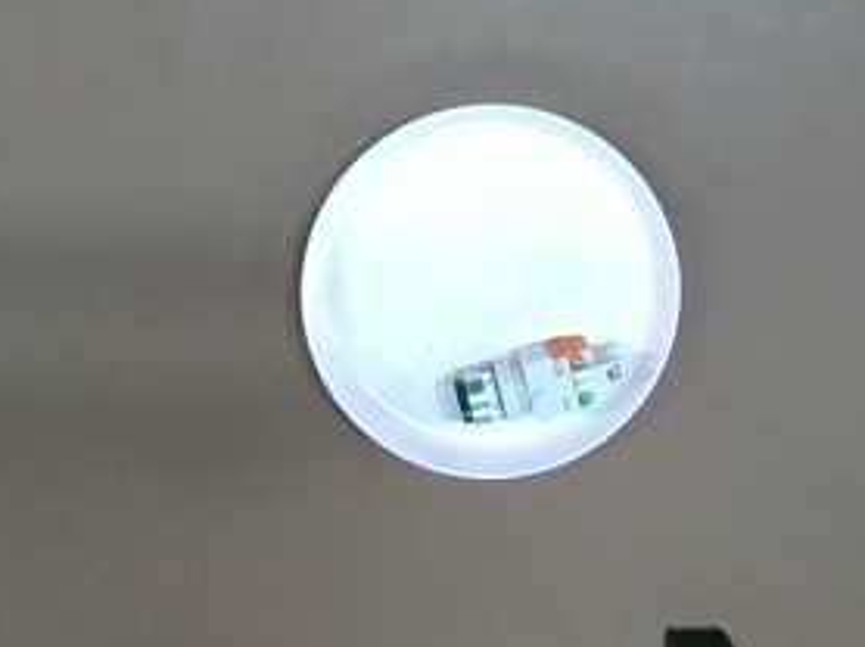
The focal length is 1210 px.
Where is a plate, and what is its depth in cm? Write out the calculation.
Location: (490, 228)
Edges: (303, 292), (679, 292)
Size in pixels = 679 - 303 = 376 px
Actual size ≈ 18.5 cm
Distance from the camera = focal length · actual size / size in pixels = 1210 · 18.5 / 376 = 59.5 cm
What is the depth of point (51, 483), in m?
0.616
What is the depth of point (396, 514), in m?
0.617
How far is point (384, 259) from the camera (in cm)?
59.9
